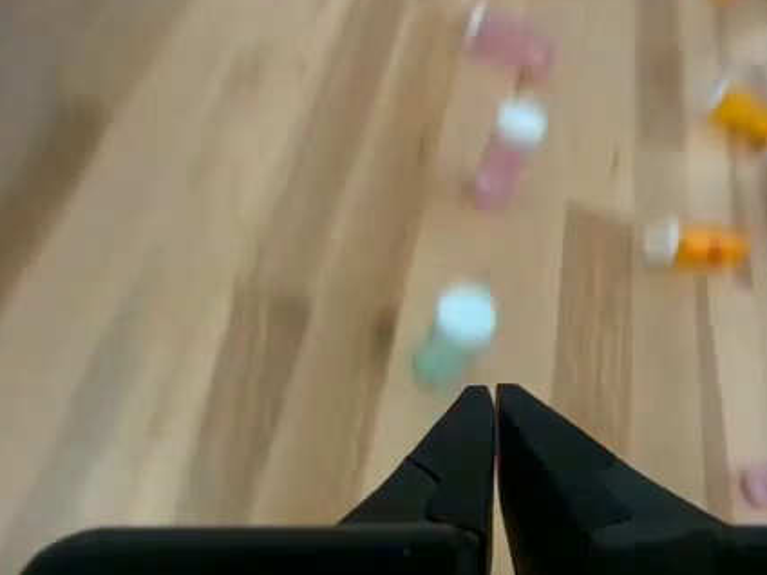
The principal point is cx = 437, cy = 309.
(1) Along the camera axes (x right, y down, z forward), how far is the orange bottle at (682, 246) from the camera in each direction? Give signed values in centimetres.
Solution: (15.4, -3.9, 36.8)
